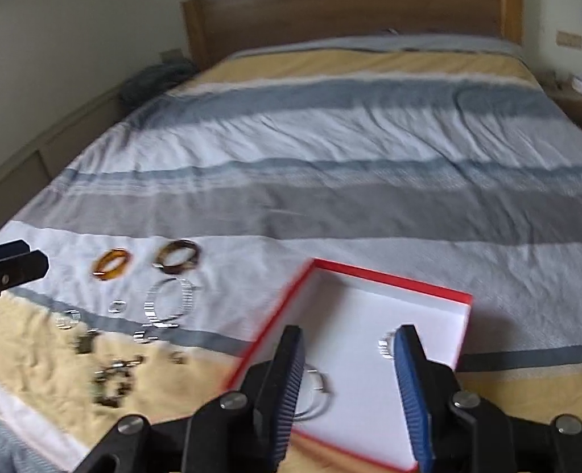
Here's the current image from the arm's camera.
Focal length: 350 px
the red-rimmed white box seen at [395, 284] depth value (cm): 39.4
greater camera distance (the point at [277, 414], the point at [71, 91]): point at [71, 91]
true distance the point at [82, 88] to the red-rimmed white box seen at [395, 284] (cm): 199.8
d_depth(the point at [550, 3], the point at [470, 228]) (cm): 67.6
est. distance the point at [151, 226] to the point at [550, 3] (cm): 208.0
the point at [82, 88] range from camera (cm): 159.3
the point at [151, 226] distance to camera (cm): 65.2
